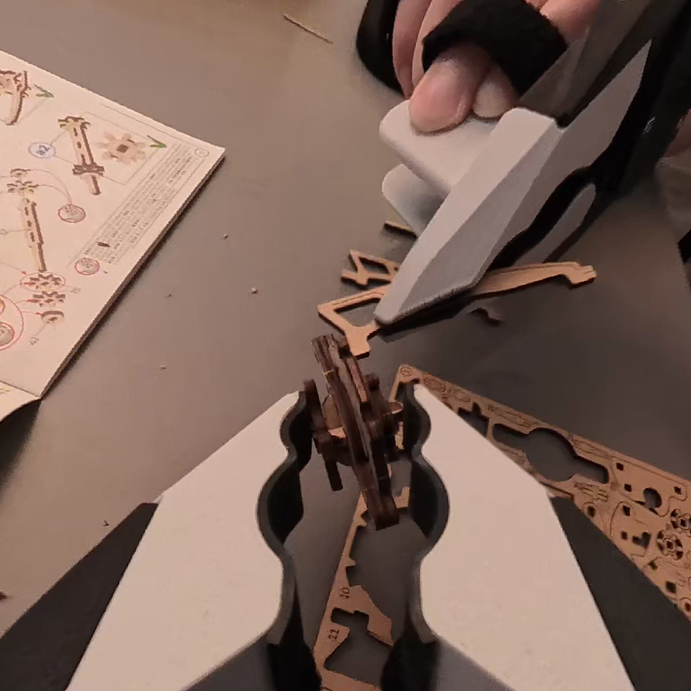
> Say the depth of the parts sheet at x=656, y=515. Measure in centimeters. Tell me briefly.
Roughly 21.4 cm from the viewpoint.
> What distance separates the table at x=68, y=10 from the camera, in centimeters? Answer in a sentence.
It's about 31.4 cm away.
> How much is the distance from the parts sheet at x=656, y=515 to the table at x=68, y=10, in centimeters? Tell me briefly.
Just about 37.4 cm.
> The point at x=46, y=650 is how far from the point at x=194, y=590, in centimeters? Tell me briefly.
About 1.9 cm apart.
